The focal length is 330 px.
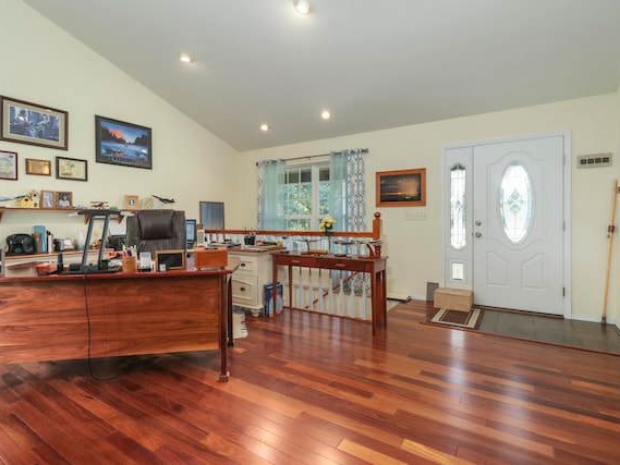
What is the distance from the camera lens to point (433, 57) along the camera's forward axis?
3.38 meters

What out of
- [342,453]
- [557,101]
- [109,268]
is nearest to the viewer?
[342,453]

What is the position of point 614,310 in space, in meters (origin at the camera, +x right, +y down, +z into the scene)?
(3.28, 0.85, 3.60)

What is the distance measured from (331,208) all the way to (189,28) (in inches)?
116

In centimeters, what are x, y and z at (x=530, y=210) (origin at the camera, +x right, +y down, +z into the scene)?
(263, -26, 399)

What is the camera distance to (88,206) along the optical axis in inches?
164

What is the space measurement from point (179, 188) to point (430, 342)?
416cm

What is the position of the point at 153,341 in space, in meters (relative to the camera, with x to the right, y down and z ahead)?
(-1.12, 0.77, 2.38)

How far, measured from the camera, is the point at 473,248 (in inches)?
170

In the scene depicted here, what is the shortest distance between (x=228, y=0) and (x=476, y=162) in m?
3.36

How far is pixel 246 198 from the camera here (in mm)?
6194

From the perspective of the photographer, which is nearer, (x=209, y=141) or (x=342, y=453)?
(x=342, y=453)

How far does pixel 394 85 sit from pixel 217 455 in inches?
152

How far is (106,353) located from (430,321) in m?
3.07

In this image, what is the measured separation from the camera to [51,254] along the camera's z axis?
145 inches

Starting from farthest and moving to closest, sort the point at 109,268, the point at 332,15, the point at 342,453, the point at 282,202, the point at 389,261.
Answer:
the point at 282,202 → the point at 389,261 → the point at 332,15 → the point at 109,268 → the point at 342,453

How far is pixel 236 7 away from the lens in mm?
3146

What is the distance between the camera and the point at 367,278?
15.1 ft

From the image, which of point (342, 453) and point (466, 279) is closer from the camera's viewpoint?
point (342, 453)

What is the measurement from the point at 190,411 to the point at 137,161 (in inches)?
148

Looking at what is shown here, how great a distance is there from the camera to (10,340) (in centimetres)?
221

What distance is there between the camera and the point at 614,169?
356cm

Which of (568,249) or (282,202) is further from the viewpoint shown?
(282,202)
